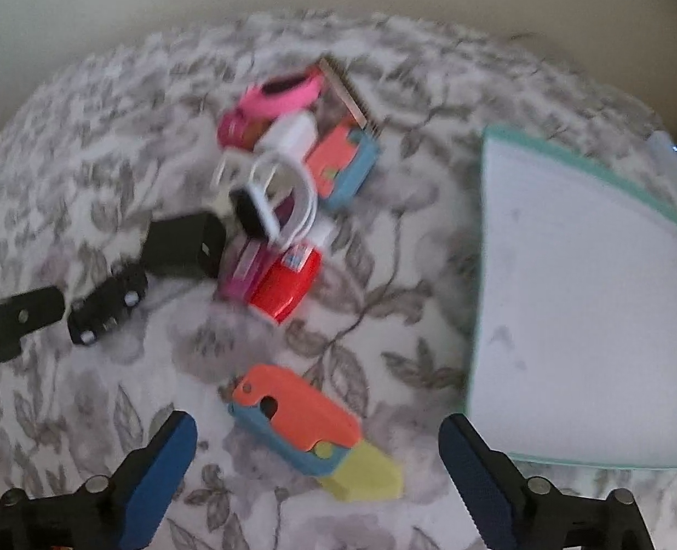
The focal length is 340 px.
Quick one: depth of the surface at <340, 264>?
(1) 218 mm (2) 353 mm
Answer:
1
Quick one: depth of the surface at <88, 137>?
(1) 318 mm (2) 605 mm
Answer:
1
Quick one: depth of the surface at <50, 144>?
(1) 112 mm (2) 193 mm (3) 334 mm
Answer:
3
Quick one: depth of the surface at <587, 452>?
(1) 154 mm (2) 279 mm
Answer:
1
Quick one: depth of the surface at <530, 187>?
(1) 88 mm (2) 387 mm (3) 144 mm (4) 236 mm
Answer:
4
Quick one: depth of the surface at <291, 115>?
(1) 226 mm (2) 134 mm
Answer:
1
